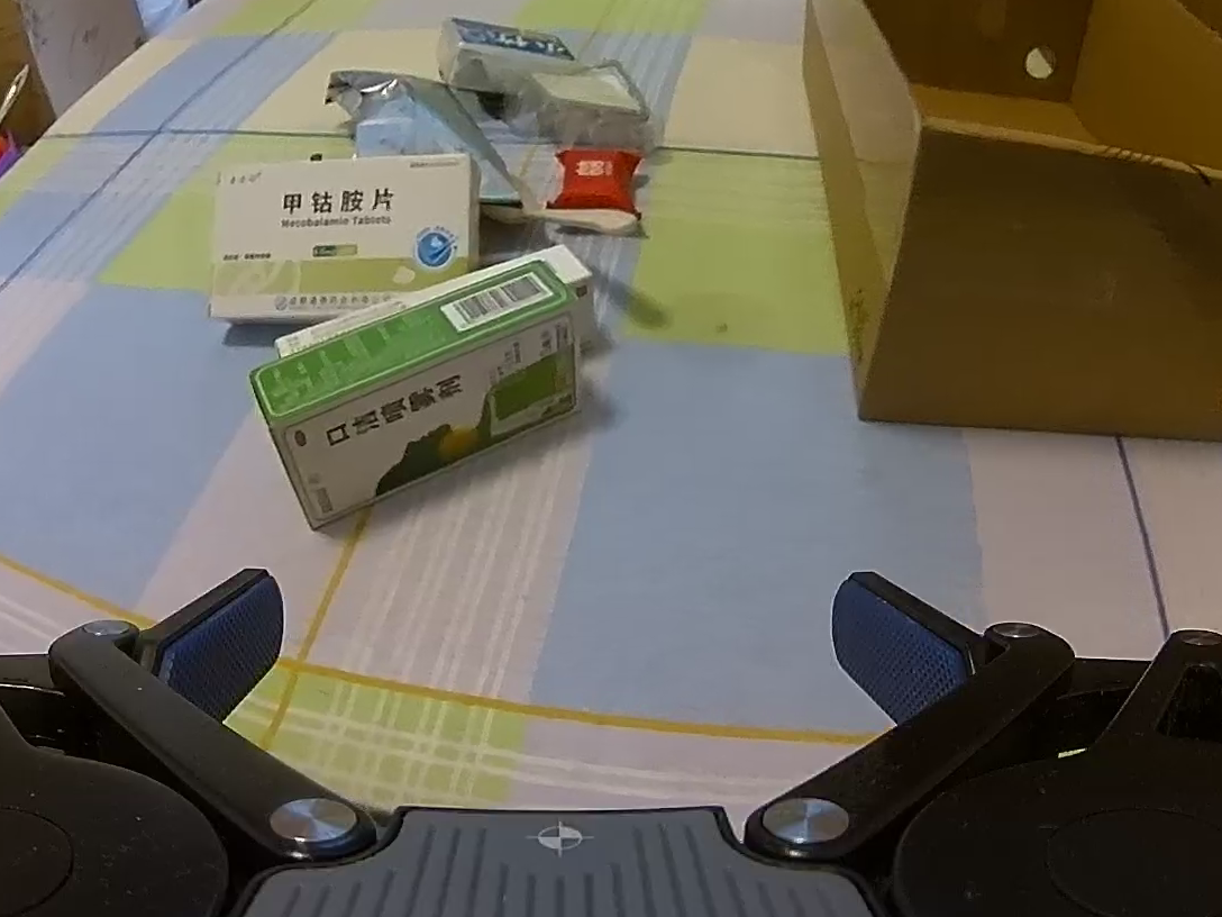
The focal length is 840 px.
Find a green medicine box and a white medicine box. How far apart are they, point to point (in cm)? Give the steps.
Green medicine box: at (427, 392), depth ~ 28.1 cm
White medicine box: at (345, 237), depth ~ 35.3 cm
Gap in the image plane ~ 8.1 cm
Depth gap = 35.3 - 28.1 = 7.2 cm
Distance = sqrt(gap in the image plane**2 + depth gap**2) = sqrt(8.1**2 + 7.2**2) = 10.8 cm
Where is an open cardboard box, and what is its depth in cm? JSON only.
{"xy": [1056, 207], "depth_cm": 23.5}
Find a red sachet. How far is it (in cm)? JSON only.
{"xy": [595, 179], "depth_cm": 41.8}
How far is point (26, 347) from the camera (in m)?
0.376
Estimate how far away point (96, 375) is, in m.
0.358
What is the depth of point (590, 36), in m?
0.605
